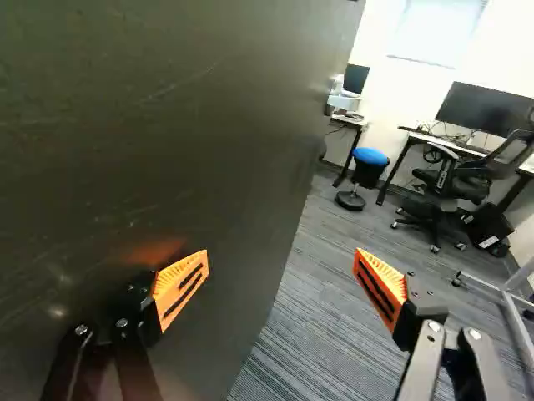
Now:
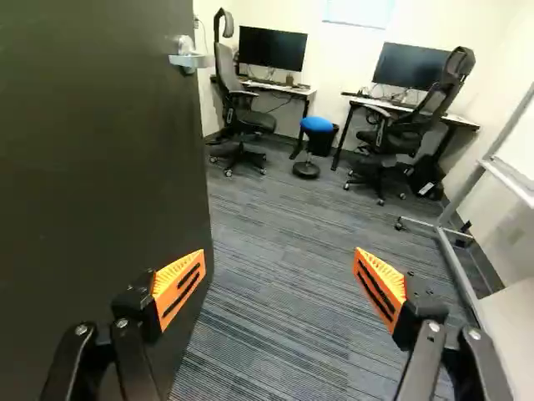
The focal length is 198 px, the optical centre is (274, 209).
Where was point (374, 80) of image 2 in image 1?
[437, 118]
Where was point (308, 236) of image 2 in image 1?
[350, 276]
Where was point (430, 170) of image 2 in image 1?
[496, 223]
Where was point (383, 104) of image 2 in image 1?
[446, 144]
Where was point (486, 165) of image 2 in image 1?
out of view
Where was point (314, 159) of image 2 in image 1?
[359, 190]
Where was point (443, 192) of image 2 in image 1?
[508, 250]
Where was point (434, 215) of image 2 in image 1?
[497, 275]
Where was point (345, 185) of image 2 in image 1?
[393, 223]
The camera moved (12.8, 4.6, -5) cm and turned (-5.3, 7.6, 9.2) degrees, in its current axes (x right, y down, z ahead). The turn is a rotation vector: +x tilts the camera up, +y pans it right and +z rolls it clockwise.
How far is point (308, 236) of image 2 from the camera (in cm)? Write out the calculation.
Same point in image 1: (350, 276)
Lens distortion: small
Corrected for the turn = (350, 276) rotated by (5.3, -7.6, -9.2) degrees = (327, 244)
Shift in x = 327 - 308 = 19 px
Pixels from centre = 327 - 274 = 53 px
Depth = (focal length · move right - pixels from centre · move ahead) / shift = (198 · 12.8 - 53 · (-5)) / 19 = (2534.4 - (-265)) / 19 = 2799.4 / 19 = 147.3 cm
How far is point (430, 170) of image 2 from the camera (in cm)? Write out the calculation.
Same point in image 1: (496, 223)
Lens distortion: too large to triangulate
Estimated depth ≈ 220.6 cm
